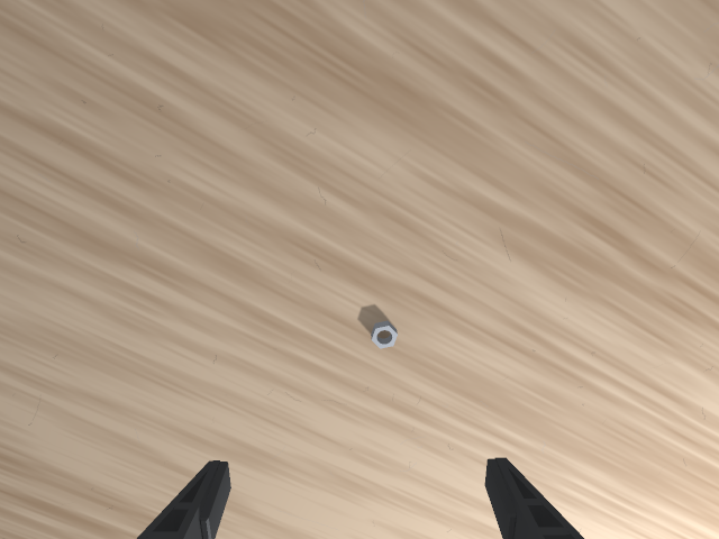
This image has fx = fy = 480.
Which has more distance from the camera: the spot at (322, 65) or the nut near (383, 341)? nut near (383, 341)
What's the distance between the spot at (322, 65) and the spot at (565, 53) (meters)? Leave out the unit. 0.114
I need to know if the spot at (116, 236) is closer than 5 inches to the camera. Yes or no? no
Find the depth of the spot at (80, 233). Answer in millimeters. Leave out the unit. 249
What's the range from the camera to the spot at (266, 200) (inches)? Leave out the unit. 9.7
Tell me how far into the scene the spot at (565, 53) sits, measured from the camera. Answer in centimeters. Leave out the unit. 22.7
